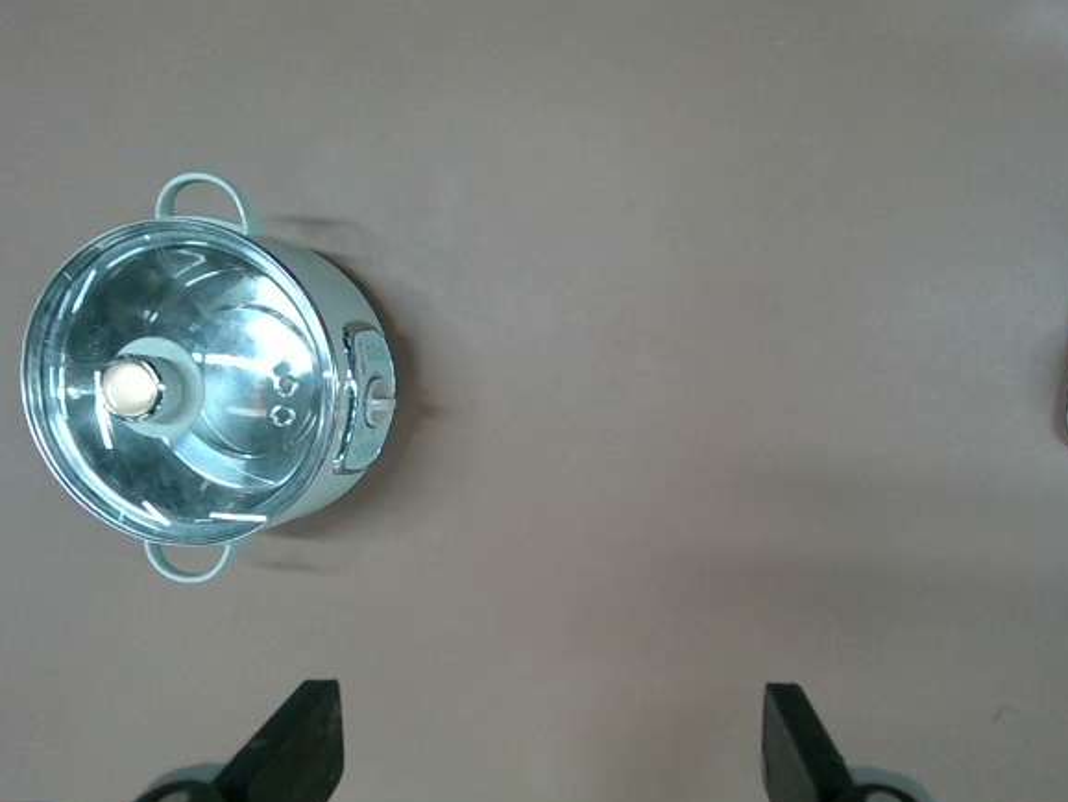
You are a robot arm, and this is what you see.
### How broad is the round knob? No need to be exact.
The round knob: about 4 cm.

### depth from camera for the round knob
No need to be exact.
47 cm or so.

